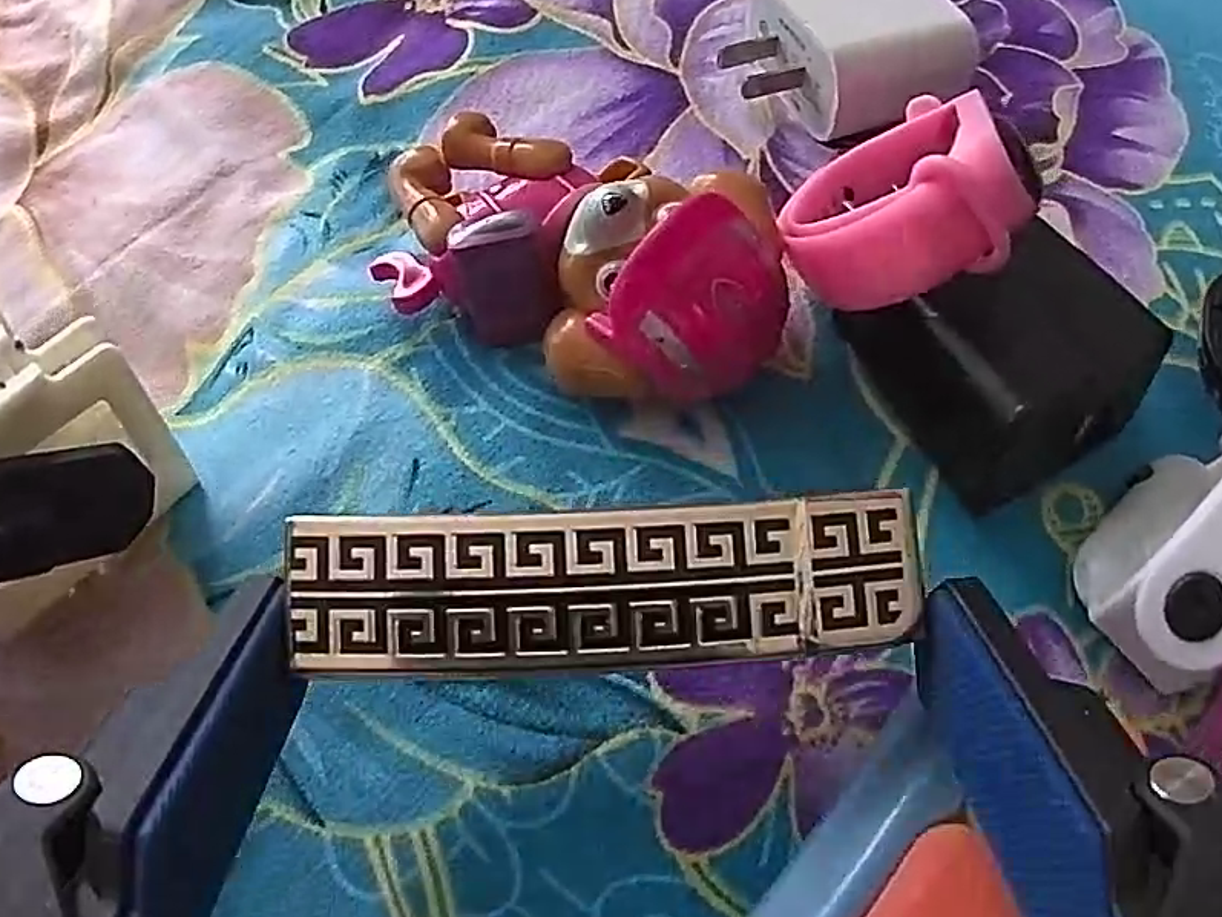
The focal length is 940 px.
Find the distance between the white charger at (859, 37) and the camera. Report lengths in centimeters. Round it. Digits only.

20

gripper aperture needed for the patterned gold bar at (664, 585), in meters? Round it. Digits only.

0.02

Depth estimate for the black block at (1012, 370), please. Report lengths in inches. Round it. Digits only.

5

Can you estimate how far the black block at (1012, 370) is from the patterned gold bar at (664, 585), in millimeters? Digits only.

68

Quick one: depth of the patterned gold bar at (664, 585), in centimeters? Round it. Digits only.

11

